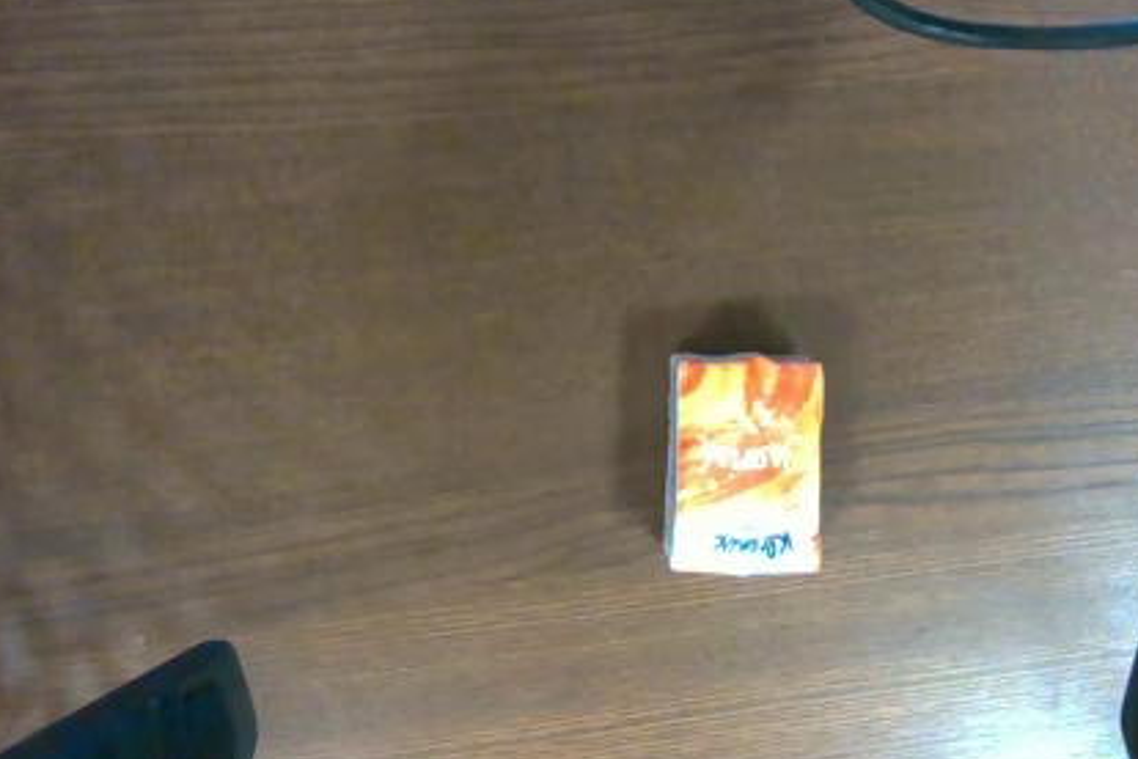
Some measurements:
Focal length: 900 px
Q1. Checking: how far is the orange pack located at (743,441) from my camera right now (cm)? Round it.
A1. 31 centimeters

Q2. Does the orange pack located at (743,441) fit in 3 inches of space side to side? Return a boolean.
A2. true

